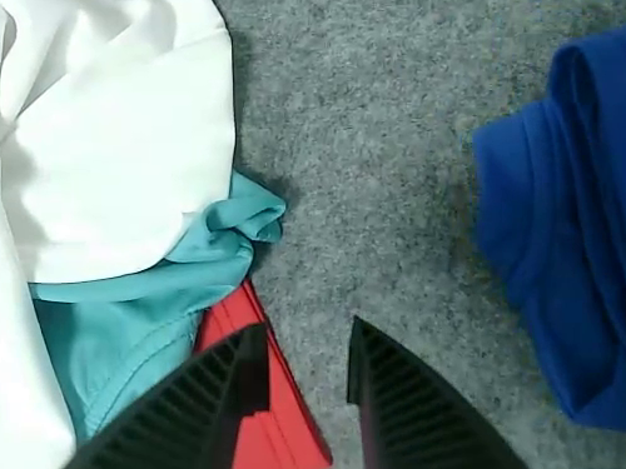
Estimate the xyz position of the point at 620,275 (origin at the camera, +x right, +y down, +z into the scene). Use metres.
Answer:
(0.096, 0.013, 0.180)

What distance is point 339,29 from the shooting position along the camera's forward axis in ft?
0.783

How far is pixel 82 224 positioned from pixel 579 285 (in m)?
0.186

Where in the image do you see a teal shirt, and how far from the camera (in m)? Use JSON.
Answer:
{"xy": [140, 319], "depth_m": 0.222}

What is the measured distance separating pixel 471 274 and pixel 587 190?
49 mm

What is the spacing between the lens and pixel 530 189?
0.189 m

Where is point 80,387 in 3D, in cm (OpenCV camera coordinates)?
(-9.5, 6.3, 23.0)

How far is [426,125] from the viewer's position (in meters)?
0.222

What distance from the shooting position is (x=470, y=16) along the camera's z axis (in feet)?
0.738

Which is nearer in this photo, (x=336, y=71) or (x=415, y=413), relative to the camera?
(x=415, y=413)

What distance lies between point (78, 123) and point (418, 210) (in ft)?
0.461

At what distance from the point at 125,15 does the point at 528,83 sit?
0.167 meters

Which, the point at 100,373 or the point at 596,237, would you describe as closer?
the point at 596,237

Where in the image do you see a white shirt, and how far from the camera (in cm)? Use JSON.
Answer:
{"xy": [90, 106], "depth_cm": 22.8}

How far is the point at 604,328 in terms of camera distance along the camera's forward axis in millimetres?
186

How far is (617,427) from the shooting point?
178 mm

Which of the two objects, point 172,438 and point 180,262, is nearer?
point 172,438

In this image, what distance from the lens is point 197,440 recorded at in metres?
0.092

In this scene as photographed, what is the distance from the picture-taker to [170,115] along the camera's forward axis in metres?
0.230

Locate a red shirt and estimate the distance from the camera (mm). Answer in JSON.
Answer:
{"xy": [283, 437], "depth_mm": 215}
